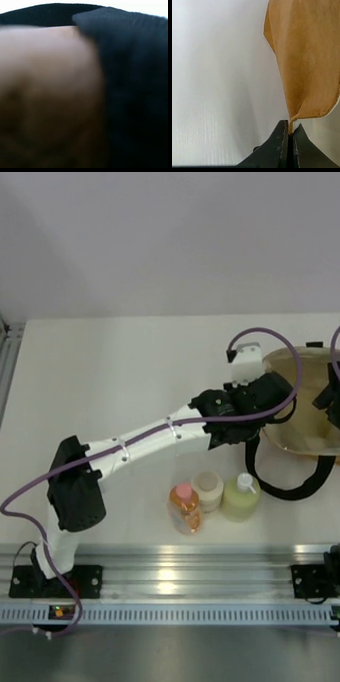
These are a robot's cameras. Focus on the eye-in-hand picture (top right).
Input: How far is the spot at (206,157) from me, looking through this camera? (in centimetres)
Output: 32.0 cm
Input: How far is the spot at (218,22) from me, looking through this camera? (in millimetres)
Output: 340 mm
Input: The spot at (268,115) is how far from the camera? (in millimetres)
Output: 336 mm
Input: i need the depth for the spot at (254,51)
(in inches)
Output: 13.5 in
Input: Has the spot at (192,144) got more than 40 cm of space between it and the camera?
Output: no
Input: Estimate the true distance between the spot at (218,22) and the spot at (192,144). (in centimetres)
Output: 17.2 cm
